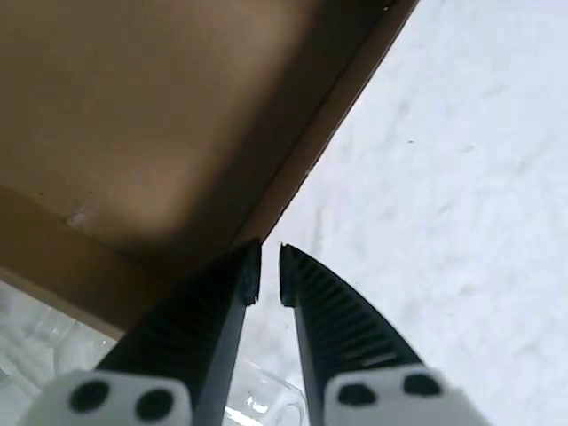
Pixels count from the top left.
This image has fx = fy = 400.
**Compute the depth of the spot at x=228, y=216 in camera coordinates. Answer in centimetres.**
17.4

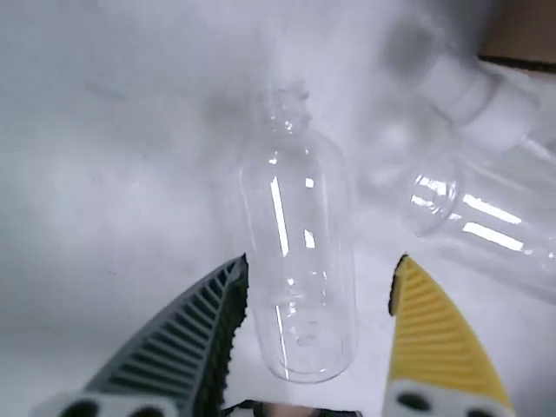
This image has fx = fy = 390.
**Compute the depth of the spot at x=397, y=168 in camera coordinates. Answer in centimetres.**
16.1

